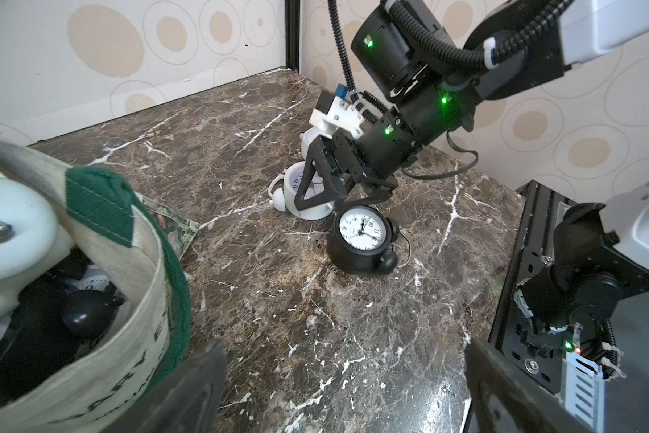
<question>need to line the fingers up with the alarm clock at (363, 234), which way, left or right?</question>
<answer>Right.</answer>
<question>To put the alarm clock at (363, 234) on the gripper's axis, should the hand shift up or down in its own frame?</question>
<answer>Down.</answer>
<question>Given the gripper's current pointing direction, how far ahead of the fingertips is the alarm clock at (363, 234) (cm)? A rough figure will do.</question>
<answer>Approx. 21 centimetres.</answer>
